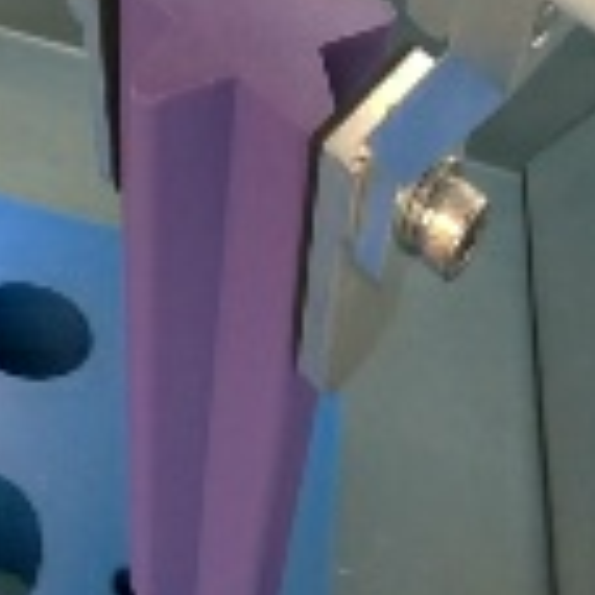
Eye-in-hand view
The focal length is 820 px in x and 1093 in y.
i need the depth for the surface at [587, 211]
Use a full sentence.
The image puts the surface at [587, 211] at a depth of 40.4 centimeters.
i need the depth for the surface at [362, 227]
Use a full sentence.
The image puts the surface at [362, 227] at a depth of 11.3 centimeters.
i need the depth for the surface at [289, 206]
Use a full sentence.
The image puts the surface at [289, 206] at a depth of 12.2 centimeters.
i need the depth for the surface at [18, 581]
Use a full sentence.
The image puts the surface at [18, 581] at a depth of 27.4 centimeters.
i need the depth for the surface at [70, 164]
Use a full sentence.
The image puts the surface at [70, 164] at a depth of 38.9 centimeters.
